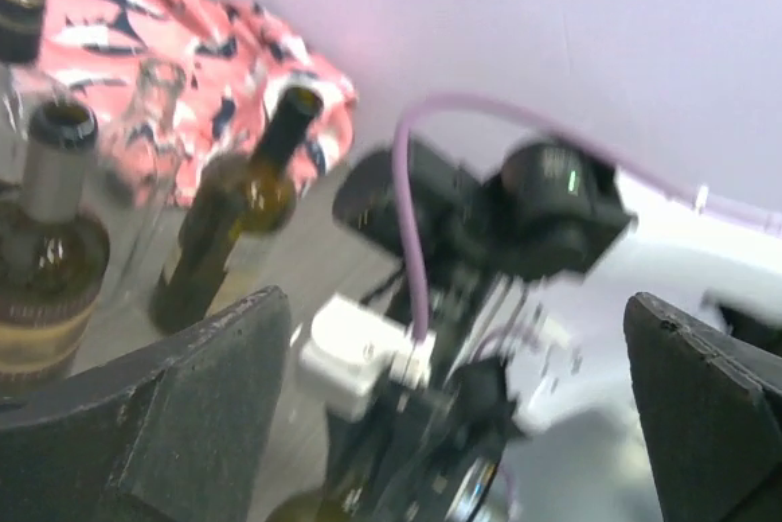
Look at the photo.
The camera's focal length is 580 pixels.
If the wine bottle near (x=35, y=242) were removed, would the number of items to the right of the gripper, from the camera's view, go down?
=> No
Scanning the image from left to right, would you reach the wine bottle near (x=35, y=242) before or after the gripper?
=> Before
